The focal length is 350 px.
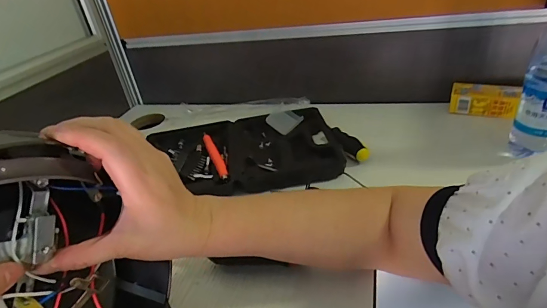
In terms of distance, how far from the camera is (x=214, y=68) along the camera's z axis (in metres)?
0.793

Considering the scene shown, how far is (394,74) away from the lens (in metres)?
0.699

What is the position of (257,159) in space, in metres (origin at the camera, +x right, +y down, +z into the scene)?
(-0.028, 0.009, 0.587)

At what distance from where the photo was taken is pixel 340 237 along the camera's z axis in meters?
0.325

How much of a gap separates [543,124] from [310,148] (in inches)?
12.59

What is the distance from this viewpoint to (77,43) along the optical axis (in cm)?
75.8

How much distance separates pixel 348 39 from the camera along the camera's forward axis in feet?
2.204

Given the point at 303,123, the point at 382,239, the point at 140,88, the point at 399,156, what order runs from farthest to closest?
the point at 140,88 → the point at 303,123 → the point at 399,156 → the point at 382,239

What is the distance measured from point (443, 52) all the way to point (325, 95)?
0.239 meters

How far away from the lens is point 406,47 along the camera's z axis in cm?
66.0

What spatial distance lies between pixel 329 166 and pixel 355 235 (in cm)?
21.9

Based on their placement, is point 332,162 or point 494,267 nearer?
point 494,267

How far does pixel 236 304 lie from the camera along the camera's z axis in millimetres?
380

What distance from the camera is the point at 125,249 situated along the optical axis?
254 mm

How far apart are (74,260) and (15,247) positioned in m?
0.037

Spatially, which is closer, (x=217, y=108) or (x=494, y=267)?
(x=494, y=267)

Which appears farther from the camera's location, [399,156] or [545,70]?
[399,156]

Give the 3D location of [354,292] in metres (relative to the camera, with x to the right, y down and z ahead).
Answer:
(0.083, 0.143, 0.359)

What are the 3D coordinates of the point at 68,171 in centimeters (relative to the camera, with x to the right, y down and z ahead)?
(-13.6, 1.2, 23.2)

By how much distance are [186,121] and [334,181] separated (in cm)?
39.8

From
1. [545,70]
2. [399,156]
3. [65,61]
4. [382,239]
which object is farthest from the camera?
[65,61]

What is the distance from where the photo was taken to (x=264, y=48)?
0.714 metres

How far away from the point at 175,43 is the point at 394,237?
0.647 metres
